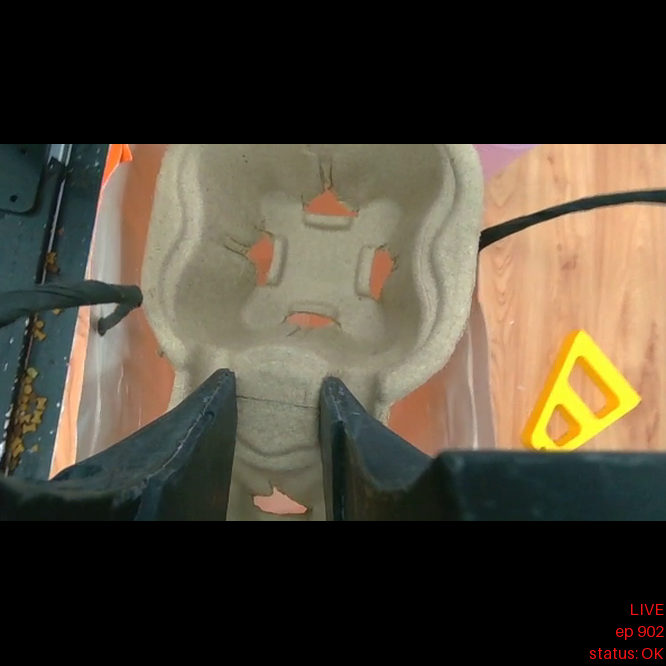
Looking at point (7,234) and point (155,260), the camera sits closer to point (155,260).
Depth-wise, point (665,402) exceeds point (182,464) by 0.45 metres.
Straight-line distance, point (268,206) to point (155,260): 0.05 metres.
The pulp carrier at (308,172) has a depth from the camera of 0.17 metres.
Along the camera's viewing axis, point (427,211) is 0.15 metres out.
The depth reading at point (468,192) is 0.14 metres.
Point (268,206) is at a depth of 0.18 metres.
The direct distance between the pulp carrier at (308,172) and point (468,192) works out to 0.06 metres.
